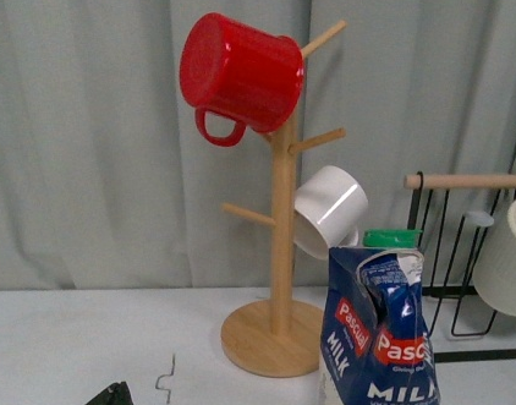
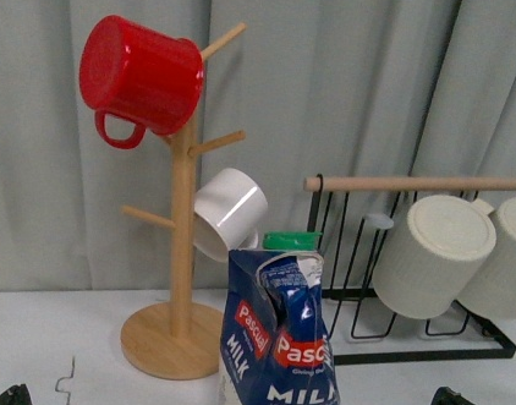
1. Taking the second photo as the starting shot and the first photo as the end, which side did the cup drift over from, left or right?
Left.
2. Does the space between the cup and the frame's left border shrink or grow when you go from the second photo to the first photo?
Grow.
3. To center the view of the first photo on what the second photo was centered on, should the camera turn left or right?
Right.
